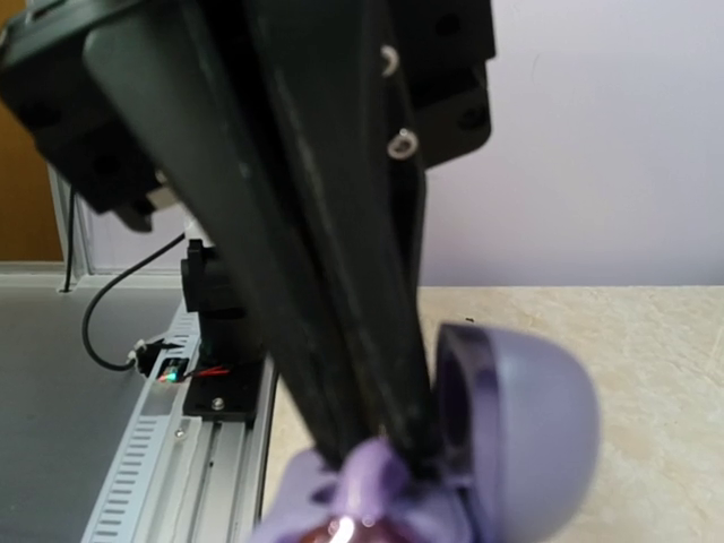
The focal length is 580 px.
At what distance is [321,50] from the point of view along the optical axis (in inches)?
3.04

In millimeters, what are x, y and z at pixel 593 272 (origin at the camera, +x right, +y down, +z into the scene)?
(359, 0, 837)

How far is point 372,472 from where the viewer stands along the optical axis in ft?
0.224

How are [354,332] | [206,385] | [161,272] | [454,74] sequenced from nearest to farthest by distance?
[354,332], [454,74], [206,385], [161,272]

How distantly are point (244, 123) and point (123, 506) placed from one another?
0.432 m

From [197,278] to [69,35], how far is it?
0.442 meters

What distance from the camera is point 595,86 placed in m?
0.711

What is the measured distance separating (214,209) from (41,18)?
0.059 m

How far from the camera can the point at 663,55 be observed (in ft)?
2.274

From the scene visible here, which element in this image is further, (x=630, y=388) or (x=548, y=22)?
(x=548, y=22)

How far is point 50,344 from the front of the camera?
0.617m

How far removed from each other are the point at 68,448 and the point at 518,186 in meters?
0.628

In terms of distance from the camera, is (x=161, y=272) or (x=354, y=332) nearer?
(x=354, y=332)

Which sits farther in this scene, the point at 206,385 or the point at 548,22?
the point at 548,22

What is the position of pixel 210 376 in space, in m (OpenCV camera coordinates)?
(-0.146, 0.104, 0.565)

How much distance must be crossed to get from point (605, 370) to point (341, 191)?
60.8 cm

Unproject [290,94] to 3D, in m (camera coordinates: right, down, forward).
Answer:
(-0.009, -0.024, 0.077)

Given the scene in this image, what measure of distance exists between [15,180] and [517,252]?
0.723 metres

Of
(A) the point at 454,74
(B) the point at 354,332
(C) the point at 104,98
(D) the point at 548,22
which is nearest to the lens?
(B) the point at 354,332

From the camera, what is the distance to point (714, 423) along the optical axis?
0.516 metres

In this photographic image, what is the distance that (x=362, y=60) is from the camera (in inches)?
3.02

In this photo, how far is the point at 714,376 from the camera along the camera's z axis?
59.0cm

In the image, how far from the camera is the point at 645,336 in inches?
26.20
